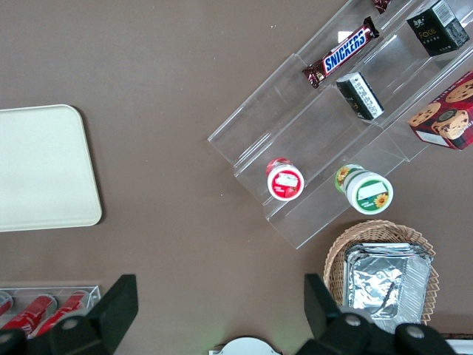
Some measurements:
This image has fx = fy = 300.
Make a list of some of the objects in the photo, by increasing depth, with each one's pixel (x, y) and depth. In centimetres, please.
1. chocolate bar: [357, 92], 41.5 cm
2. chocolate bar: [318, 71], 47.5 cm
3. clear plastic bin: [317, 130], 57.3 cm
4. round wicker basket: [369, 231], 60.2 cm

